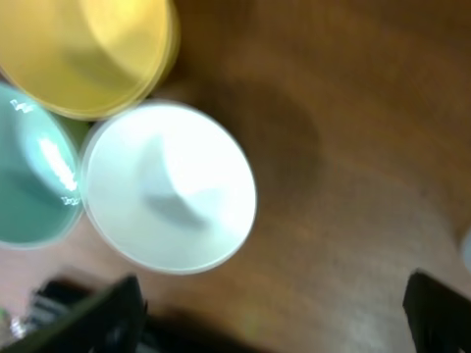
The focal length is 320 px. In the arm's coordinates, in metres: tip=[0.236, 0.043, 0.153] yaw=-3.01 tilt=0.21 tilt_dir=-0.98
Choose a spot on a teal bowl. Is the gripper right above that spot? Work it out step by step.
Teal bowl: at (23, 207)
Spot straight below the gripper: (295, 165)
Offset right in the image ~ -0.228 m
Offset up in the image ~ -0.039 m
Image right, in the arm's axes = (cos(yaw), sin(yaw)) = (cos(-3.01), sin(-3.01)) = (-0.991, -0.131)
Image up, in the arm's axes = (-sin(yaw), cos(yaw)) = (0.131, -0.991)
Move = offset right * image right + offset up * image up = -0.228 * (-0.991, -0.131) + (-0.039) * (0.131, -0.991) = (0.221, 0.069) m
New position = tip + move = (0.236, 0.043) + (0.221, 0.069) = (0.457, 0.112) m
Distance to move = sqrt(0.221**2 + 0.069**2) = 0.232 m
Lined up (within 0.02 m)? 0.232 >= 0.02, so no
